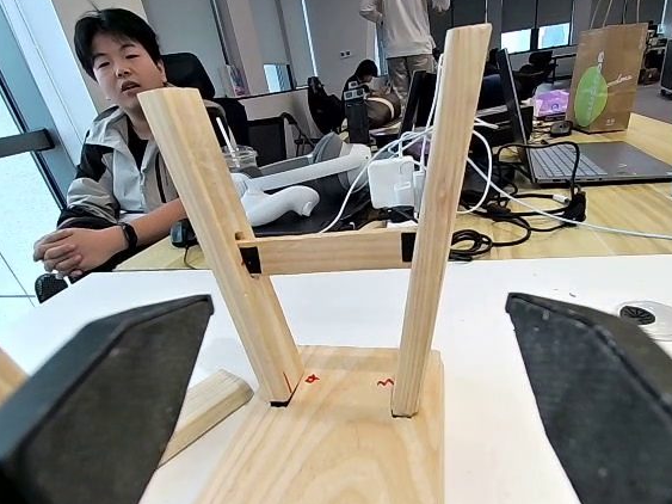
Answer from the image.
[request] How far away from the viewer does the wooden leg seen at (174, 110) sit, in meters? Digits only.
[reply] 0.206
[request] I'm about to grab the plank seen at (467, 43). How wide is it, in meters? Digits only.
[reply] 0.018
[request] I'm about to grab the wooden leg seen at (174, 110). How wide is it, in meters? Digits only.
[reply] 0.036
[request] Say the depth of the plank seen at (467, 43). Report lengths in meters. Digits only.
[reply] 0.157
